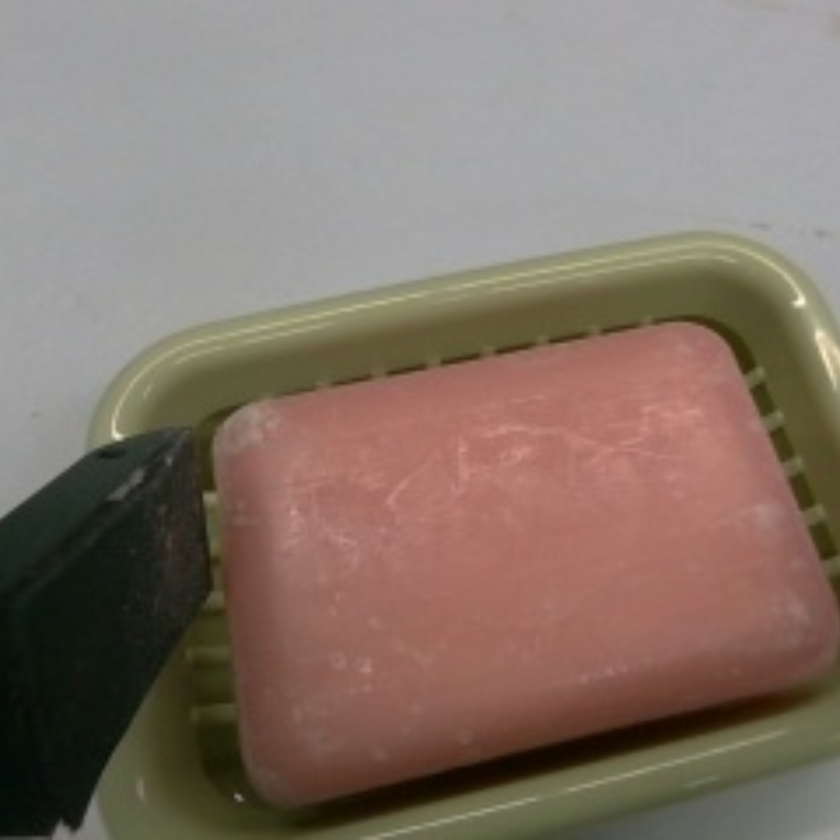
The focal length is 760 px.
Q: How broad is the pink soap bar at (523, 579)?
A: 2.0 inches
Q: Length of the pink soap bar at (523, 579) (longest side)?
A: 2.9 inches
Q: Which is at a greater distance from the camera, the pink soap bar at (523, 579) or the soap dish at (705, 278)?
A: the soap dish
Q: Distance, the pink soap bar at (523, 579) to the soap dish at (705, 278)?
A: 2.6 inches
